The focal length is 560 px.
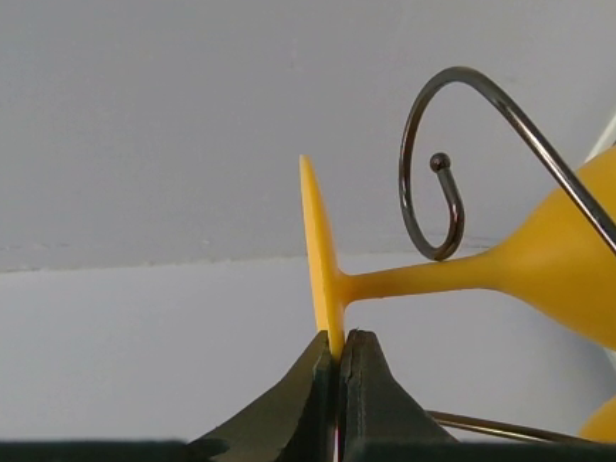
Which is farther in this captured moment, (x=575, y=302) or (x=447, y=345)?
(x=447, y=345)

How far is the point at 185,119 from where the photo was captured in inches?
17.26

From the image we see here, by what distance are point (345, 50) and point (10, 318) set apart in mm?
341

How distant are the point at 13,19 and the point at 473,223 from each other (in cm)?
44.1

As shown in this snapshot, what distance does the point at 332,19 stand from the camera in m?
0.40

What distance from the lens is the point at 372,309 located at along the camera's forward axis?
0.54 m

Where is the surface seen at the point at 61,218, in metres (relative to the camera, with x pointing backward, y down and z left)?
(-0.479, -0.009, 0.199)

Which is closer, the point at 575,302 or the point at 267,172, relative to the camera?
the point at 575,302

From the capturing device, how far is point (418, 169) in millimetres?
523

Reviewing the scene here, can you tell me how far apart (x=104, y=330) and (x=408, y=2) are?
0.35 meters

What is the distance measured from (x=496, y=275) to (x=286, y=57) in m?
0.31

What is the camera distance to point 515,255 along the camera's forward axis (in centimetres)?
14.8

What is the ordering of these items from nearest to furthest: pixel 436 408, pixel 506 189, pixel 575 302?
1. pixel 575 302
2. pixel 436 408
3. pixel 506 189

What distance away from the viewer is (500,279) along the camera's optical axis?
0.490 feet

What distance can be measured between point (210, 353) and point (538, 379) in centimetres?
31.3

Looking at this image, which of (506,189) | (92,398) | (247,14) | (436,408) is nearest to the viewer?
(247,14)

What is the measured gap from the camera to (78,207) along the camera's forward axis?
18.69 inches

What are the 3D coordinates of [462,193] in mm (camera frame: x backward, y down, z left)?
(-557, -38, -157)

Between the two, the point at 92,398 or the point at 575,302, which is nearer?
the point at 575,302

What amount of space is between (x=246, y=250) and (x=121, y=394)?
0.18 metres

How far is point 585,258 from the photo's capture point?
13.8cm

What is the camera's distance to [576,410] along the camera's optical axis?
497 millimetres

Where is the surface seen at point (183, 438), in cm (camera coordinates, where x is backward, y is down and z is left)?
(-42.7, 15.9, 9.5)
